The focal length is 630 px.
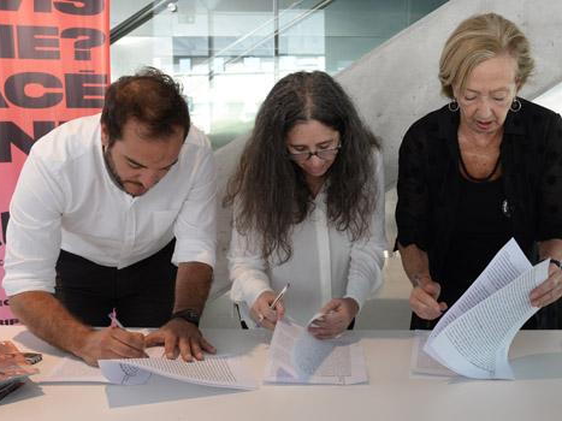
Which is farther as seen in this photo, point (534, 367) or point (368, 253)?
point (368, 253)

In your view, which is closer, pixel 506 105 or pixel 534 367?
pixel 534 367

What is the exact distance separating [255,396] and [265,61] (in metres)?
2.33

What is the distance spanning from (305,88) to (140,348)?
0.81 m

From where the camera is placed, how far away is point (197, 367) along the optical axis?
1.44 metres

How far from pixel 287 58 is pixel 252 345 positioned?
6.54 feet

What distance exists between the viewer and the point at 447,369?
1389 millimetres

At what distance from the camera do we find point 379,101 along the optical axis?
2.91 m

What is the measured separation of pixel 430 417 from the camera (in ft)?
3.86

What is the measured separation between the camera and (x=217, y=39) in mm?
3309

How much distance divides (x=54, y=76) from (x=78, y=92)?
123mm

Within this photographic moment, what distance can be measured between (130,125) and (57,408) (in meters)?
0.65

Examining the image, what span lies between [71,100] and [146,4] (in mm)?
682

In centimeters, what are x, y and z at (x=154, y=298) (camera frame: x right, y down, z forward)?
(-42, 30, 217)

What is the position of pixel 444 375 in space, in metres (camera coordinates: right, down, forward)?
(0.36, 0.37, 1.37)

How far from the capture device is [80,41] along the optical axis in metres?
3.08

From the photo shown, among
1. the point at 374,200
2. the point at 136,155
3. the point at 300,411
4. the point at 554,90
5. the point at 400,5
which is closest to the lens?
the point at 300,411

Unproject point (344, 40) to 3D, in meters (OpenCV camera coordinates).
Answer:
(0.32, -0.85, 3.12)

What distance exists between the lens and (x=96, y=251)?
2.07m

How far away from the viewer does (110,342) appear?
148 cm

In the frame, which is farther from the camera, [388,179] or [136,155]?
[388,179]

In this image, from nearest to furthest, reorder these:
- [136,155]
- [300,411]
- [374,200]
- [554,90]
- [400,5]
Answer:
[300,411] < [136,155] < [374,200] < [400,5] < [554,90]

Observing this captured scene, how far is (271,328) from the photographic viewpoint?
66.2 inches
